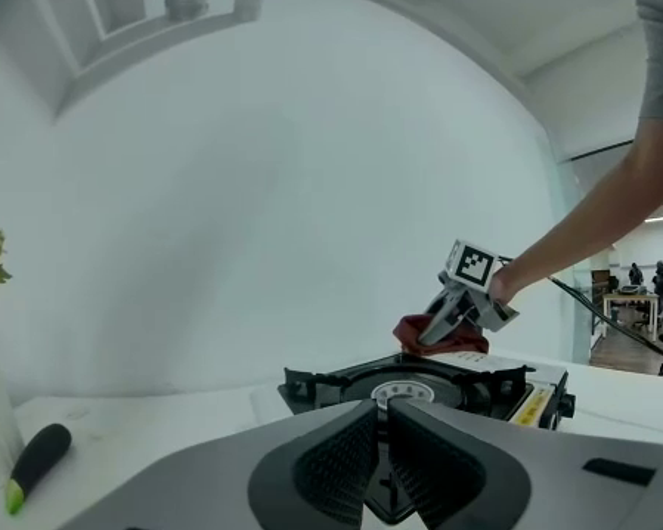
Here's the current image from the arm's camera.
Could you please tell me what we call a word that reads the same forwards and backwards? A palindrome.
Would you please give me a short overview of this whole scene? A person's arm reaches in from the right, holding a grey gripper device against a reddish cloth beside a black portable stove on a white surface. The dark jaws of another gripper fill the bottom of the view, and a black-handled object with a green end lies on the left. Behind them is a plain pale wall, with a room and a table visible in the distance on the right.
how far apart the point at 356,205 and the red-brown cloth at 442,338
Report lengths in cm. 39.8
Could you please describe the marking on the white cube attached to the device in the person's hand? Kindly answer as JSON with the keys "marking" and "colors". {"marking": "square fiducial-style pattern of blocks", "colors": ["black", "white"]}
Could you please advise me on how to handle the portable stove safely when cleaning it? Make sure it's off and cool first.
